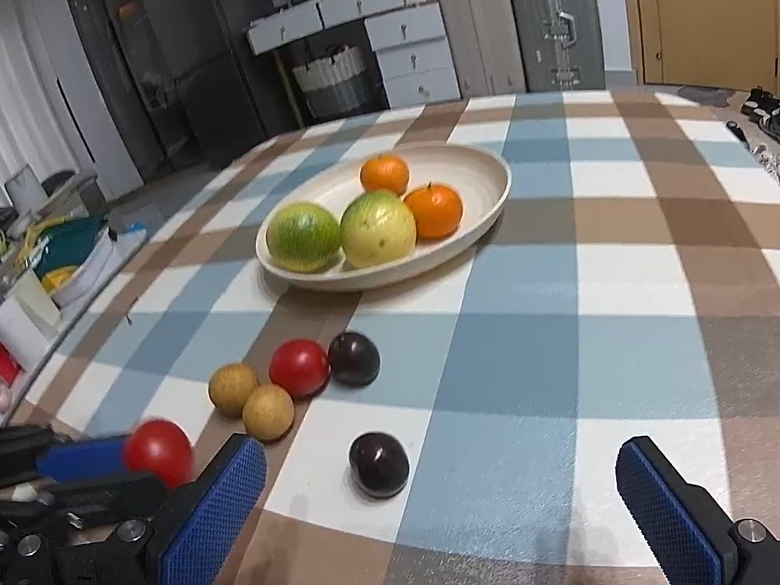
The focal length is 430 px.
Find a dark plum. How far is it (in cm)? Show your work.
Location: (378, 464)
Endpoints: (349, 465), (409, 465)
Size in pixels = 409 − 349 = 60 px
Actual size ≈ 2.4 cm
Depth = focal length × actual size / size in pixels = 430 × 2.4 / 60 = 17.2 cm
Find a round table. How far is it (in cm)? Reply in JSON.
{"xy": [663, 284], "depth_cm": 22.0}
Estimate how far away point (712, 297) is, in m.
0.205
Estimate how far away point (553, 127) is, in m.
0.420
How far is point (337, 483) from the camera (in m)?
0.175
